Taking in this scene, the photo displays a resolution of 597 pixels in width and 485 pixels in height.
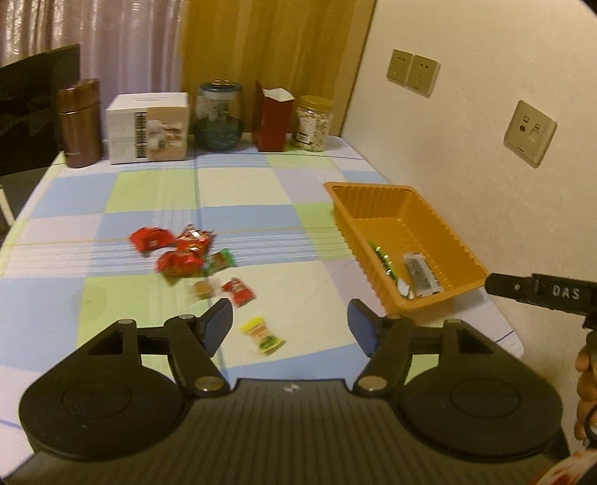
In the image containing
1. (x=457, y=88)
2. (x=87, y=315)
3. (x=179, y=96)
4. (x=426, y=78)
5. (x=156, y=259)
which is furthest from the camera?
(x=179, y=96)

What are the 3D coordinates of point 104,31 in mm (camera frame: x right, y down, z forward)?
(-972, -1068, 902)

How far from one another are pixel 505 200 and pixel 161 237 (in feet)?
1.91

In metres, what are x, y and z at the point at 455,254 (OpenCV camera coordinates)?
(0.291, 0.031, 0.433)

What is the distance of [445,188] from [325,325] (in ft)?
1.31

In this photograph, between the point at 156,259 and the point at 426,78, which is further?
the point at 426,78

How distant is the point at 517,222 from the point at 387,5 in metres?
0.67

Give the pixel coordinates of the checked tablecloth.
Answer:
(243, 187)

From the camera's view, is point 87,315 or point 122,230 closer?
point 87,315

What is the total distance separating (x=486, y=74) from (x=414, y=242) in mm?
376

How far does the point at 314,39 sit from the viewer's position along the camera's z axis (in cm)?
63.6

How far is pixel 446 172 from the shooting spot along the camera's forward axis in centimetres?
51.4

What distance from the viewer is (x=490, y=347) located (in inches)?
2.62

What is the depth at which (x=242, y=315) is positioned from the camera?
1.089 feet

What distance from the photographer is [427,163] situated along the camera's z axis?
563 millimetres

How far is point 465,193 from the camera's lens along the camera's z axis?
0.47 metres

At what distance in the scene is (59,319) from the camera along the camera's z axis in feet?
0.83

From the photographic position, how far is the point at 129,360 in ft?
0.20
